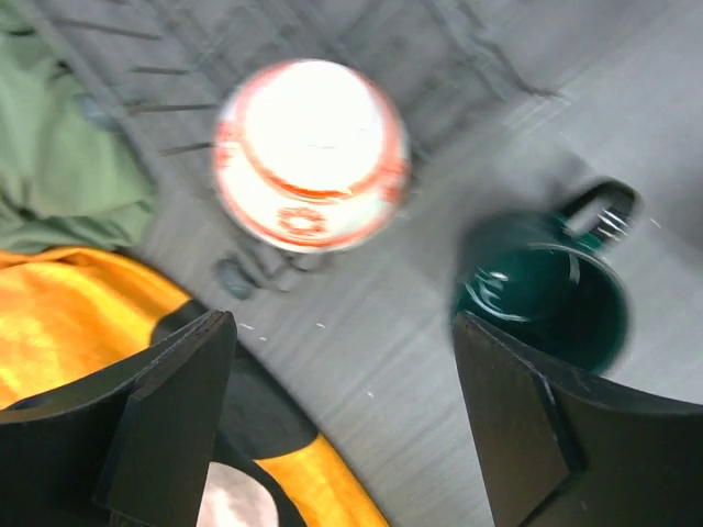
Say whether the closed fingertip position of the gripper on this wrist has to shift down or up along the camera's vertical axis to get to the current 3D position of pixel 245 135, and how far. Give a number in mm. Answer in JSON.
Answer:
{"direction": "up", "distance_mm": 83}

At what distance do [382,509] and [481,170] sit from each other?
0.323 m

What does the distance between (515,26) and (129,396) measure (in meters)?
0.270

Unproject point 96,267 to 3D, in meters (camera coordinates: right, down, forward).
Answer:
(-0.207, 0.001, 0.345)

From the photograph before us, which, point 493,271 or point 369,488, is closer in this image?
point 493,271

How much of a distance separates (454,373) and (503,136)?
0.178m

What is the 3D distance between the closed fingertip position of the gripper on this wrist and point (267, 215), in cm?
9.5

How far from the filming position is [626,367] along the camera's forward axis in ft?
0.982

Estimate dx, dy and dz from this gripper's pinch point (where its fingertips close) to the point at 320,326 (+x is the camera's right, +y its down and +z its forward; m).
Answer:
(-0.023, 0.031, 0.201)

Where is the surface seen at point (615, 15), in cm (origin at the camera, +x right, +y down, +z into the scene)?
(14.4, -13.7, 23.4)

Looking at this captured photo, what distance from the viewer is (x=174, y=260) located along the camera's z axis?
0.363m

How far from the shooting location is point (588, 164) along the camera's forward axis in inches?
10.31

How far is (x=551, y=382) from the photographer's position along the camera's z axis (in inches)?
3.23

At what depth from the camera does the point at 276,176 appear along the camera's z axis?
21.0cm

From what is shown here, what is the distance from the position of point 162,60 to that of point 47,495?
1.042 feet

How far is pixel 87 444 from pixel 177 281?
0.325 meters

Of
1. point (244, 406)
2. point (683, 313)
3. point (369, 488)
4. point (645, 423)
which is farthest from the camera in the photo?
point (369, 488)

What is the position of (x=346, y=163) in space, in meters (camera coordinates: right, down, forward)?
(-0.003, -0.050, 0.209)

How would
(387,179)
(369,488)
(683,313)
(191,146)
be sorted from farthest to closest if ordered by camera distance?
(369,488) > (191,146) > (683,313) > (387,179)

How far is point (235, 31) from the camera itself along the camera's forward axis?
0.285 metres

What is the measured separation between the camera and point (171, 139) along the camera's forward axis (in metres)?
0.325

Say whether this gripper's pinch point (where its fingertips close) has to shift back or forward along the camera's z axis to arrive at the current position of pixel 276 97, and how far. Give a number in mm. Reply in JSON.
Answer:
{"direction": "forward", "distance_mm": 51}

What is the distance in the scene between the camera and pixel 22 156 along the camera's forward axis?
0.287 meters

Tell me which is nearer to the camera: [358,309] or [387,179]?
[387,179]

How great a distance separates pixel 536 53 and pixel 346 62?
0.373 ft

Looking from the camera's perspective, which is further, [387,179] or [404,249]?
[404,249]

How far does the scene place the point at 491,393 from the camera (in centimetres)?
10.9
